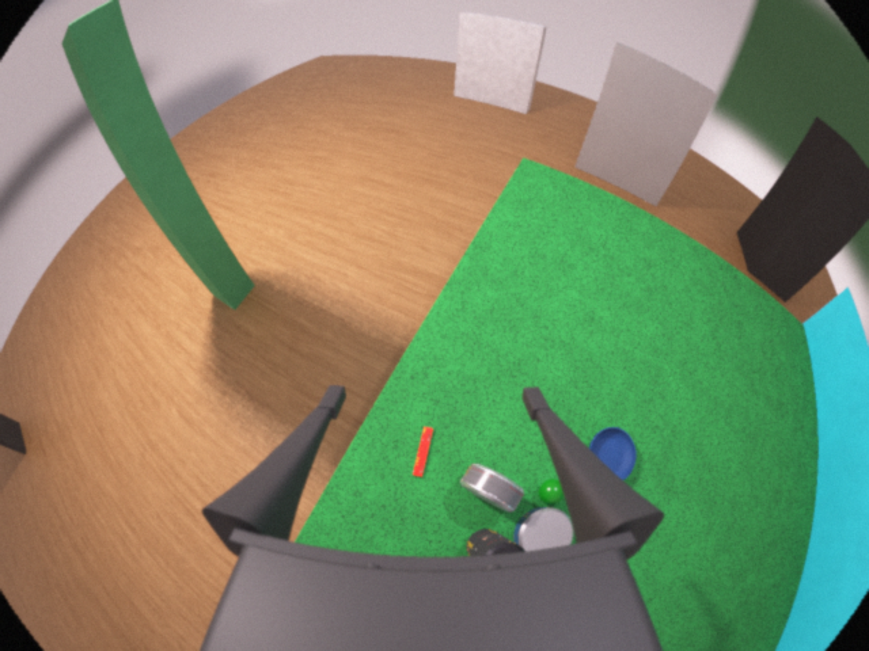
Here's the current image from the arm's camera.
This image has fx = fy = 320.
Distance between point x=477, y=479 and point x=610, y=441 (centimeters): 25.5
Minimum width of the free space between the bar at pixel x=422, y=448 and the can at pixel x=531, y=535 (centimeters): 15.9
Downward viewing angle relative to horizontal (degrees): 61
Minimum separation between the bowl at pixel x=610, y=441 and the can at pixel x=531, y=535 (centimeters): 7.9
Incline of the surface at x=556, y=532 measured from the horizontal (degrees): 0
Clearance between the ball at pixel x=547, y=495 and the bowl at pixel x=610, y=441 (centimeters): 5.5
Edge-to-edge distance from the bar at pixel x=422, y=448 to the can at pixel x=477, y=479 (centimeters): 6.0
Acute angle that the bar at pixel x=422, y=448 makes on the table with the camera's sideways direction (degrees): 78
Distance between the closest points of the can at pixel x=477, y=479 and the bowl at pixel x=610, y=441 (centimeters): 12.5
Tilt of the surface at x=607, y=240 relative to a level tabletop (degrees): 0
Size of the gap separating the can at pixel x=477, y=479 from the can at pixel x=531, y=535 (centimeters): 2.8
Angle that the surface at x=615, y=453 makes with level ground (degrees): 1
